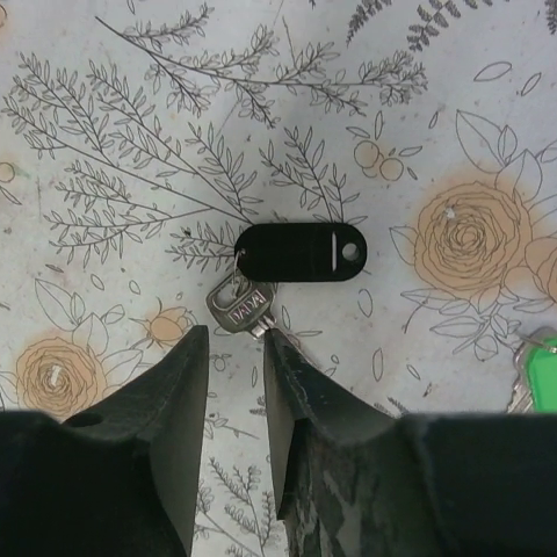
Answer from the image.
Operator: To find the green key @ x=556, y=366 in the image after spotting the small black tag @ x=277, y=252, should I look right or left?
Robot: right
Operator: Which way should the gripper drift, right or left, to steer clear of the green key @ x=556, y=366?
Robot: left
